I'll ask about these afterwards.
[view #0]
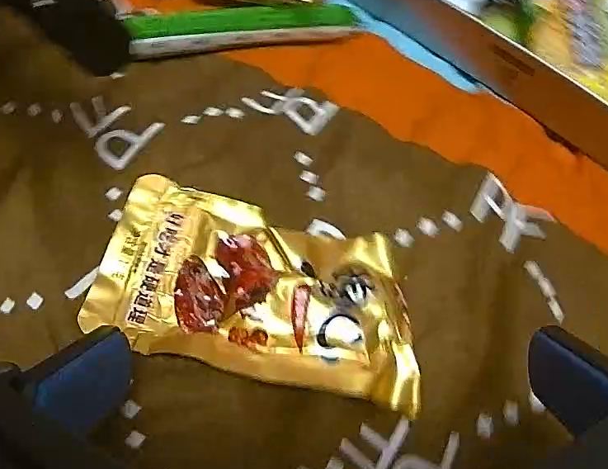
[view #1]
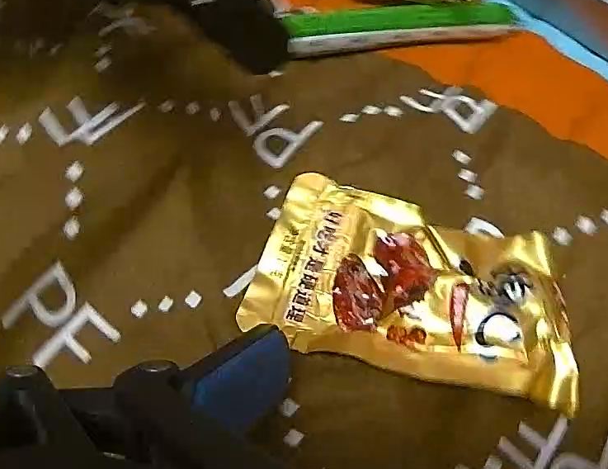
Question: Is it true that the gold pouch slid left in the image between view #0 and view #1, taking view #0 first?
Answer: no

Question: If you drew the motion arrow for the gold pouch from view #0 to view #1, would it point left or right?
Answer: right

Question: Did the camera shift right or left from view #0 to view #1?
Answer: left

